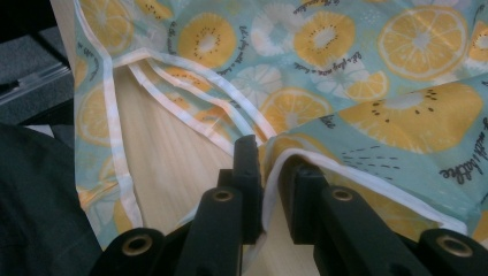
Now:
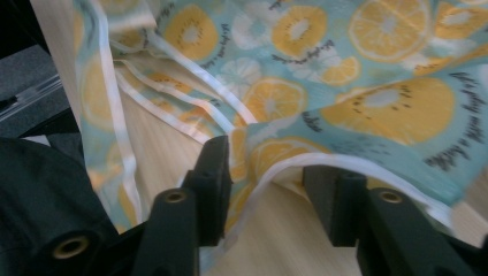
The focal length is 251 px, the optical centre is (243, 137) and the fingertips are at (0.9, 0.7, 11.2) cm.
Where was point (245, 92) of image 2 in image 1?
[263, 101]
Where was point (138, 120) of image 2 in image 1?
[150, 117]
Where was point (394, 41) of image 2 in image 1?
[426, 59]
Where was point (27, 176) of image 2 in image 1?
[27, 168]
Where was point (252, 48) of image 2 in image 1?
[273, 55]
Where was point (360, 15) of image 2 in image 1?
[392, 28]
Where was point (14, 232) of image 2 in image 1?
[9, 228]
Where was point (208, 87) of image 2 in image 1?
[224, 92]
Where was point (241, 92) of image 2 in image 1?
[258, 100]
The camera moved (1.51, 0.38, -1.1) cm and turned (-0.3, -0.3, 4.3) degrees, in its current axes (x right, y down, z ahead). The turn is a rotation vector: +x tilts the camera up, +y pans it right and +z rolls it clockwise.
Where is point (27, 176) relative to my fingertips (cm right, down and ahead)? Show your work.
Match in image 1: (27, 168)
Lens distortion: small
With the camera's turn undone = (27, 168) rotated by (0.3, 0.3, -4.3) degrees = (32, 183)
Shift in y = 183 - 176 = 7 px, too small to triangulate
Depth ≈ 23.6 cm
Right of the camera ≈ -20.6 cm
Down from the camera ≈ 3.7 cm
From the fingertips = (right, down, depth) - fingertips = (-20.6, 3.7, 23.6) - (0.9, 0.7, 11.2) = (-21.5, 3.0, 12.4) cm
Between the fingers? no
